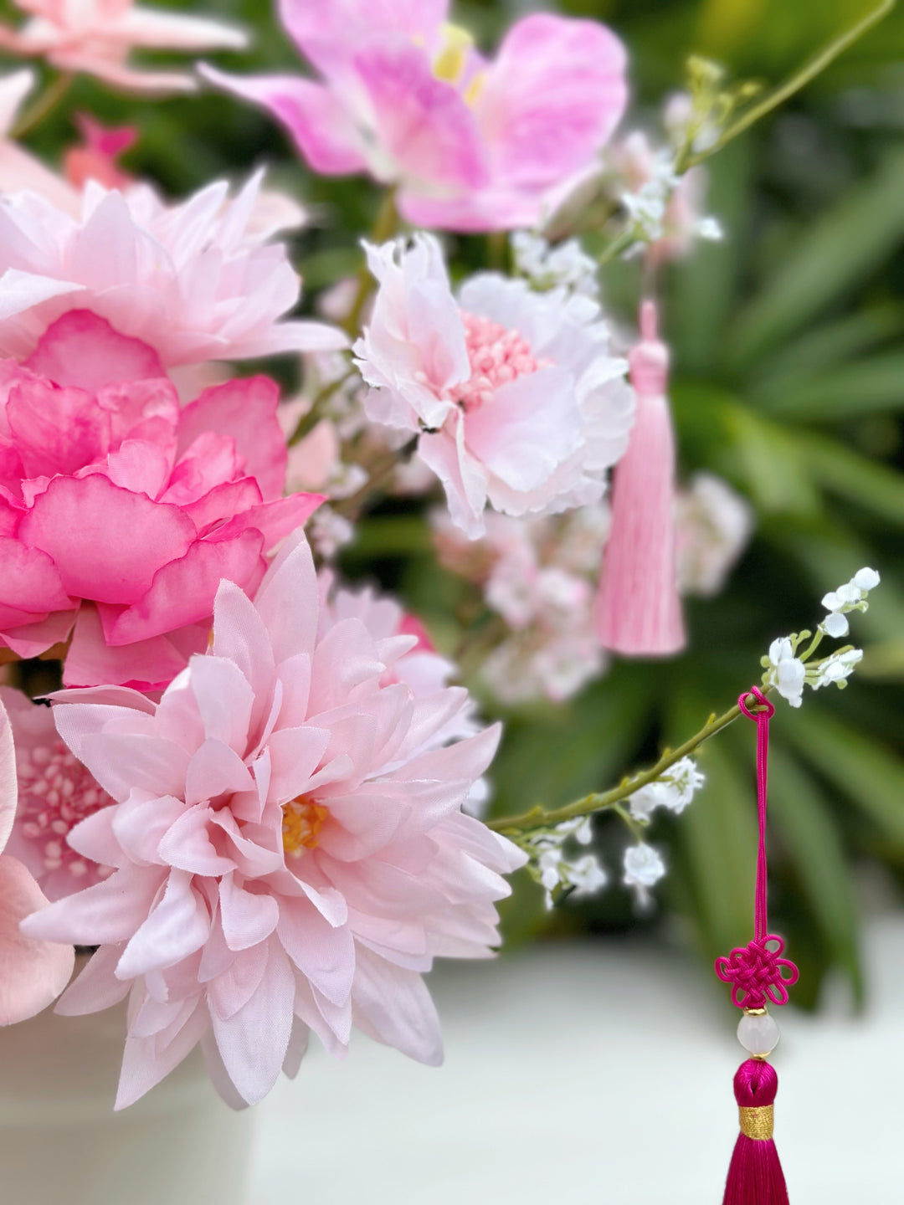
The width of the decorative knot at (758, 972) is 1.5 cm.
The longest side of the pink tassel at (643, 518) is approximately 8.0 cm.
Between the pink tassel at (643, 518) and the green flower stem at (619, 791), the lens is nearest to the green flower stem.
